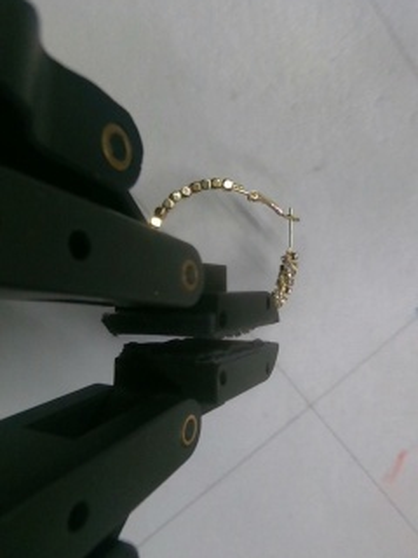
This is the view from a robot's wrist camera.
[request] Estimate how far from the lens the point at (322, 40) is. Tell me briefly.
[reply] About 11.9 centimetres.
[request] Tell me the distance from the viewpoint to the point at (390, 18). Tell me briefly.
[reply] About 12.1 centimetres from the camera.
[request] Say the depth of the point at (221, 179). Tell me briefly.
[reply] Approximately 11.9 centimetres.
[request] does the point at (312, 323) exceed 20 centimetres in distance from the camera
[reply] nope
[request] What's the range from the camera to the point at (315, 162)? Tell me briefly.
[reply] Close to 12.2 centimetres.
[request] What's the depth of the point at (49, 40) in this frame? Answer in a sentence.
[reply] It's roughly 11.1 centimetres from the lens.
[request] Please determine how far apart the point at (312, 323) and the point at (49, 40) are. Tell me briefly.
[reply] Roughly 11.5 centimetres.
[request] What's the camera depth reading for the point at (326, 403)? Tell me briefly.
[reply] Estimated at 12.9 centimetres.
